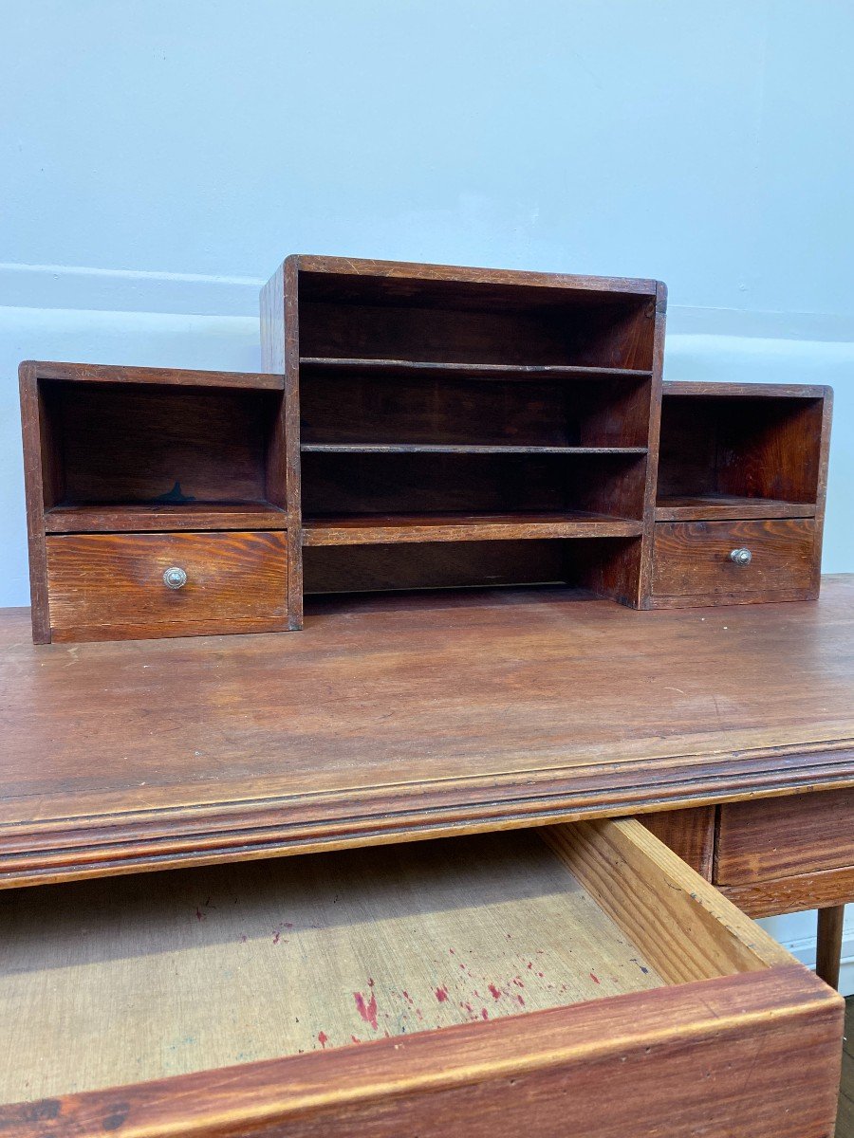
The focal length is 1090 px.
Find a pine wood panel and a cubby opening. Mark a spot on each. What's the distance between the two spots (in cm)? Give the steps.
Pine wood panel: pixel (142, 596), depth ≈ 99.7 cm
Cubby opening: pixel (471, 322), depth ≈ 121.9 cm
Difference across the image ≈ 43.0 cm
Depth difference = 121.9 - 99.7 = 22.2 cm
Straight-line distance = sqrt(difference across the image^2 + depth difference^2) = sqrt(43.0^2 + 22.2^2) = 48.4 cm
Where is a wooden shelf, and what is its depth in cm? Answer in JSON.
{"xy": [467, 370], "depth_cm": 102.9}
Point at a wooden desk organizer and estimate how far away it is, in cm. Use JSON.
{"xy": [414, 461], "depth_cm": 123.4}
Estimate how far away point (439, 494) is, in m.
1.247
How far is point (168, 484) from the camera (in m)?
1.145
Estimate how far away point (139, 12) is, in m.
1.111
